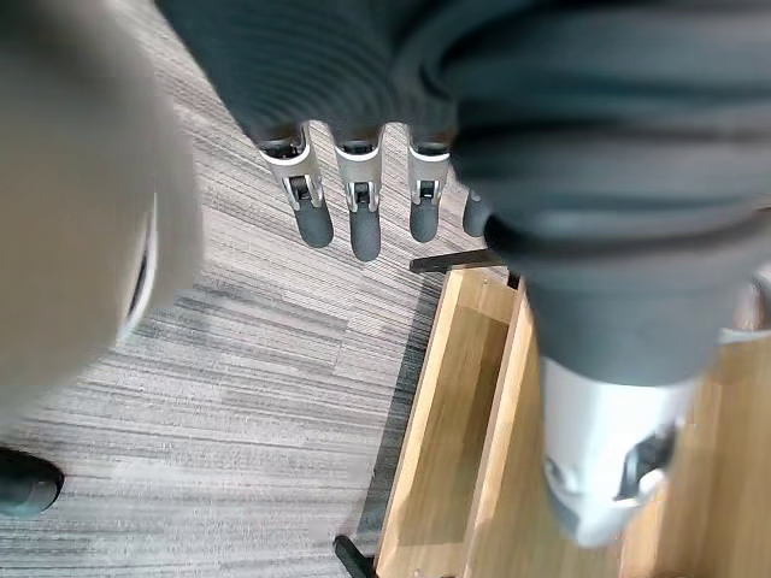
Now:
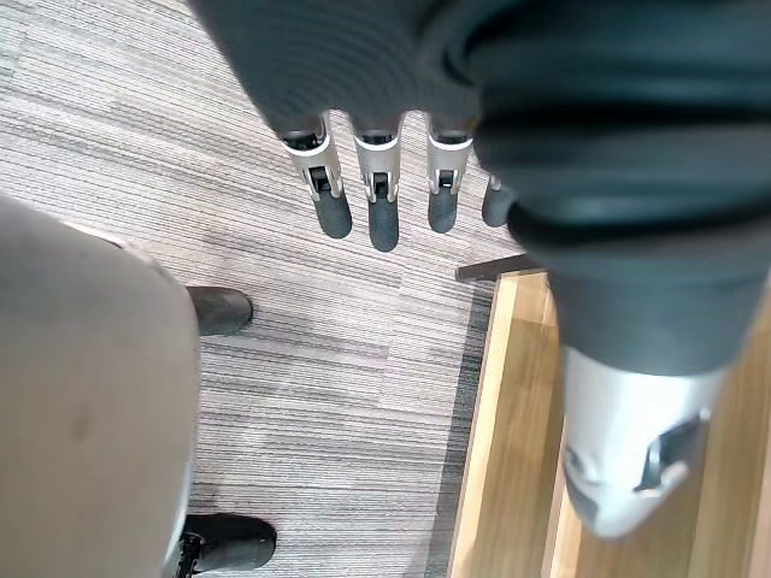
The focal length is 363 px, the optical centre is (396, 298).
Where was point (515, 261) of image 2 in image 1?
[463, 257]
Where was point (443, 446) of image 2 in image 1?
[385, 413]
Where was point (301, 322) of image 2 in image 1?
[272, 288]
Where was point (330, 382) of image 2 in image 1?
[293, 347]
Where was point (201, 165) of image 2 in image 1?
[192, 124]
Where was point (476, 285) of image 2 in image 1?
[425, 277]
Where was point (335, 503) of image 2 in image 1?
[285, 461]
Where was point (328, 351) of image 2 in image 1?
[293, 318]
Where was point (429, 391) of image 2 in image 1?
[378, 364]
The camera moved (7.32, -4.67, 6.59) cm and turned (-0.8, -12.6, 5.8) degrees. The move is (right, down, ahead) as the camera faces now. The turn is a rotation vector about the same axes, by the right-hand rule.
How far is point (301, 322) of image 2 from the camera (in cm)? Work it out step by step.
Same point in image 1: (272, 288)
Lens distortion: small
With the camera's turn undone = (272, 288) rotated by (0.8, 12.6, -5.8) degrees = (355, 292)
Shift in x = 355 − 301 = 54 px
Pixels from centre = 355 − 396 = -41 px
Depth = (focal length × move right − pixels from centre × move ahead) ÷ shift = (363 × 7.32 − (-41) × 6.59) ÷ 54 = (2657.16 − (-270.19)) ÷ 54 = 2927.35 ÷ 54 = 54.2 cm
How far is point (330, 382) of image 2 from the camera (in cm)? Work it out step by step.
Same point in image 1: (293, 347)
Lens distortion: small
With the camera's turn undone = (293, 347) rotated by (0.8, 12.6, -5.8) degrees = (380, 346)
Shift in x = 380 − 330 = 50 px
Pixels from centre = 380 − 396 = -16 px
Depth = (focal length × move right − pixels from centre × move ahead) ÷ shift = (363 × 7.32 − (-16) × 6.59) ÷ 50 = (2657.16 − (-105.44)) ÷ 50 = 2762.6 ÷ 50 = 55.3 cm
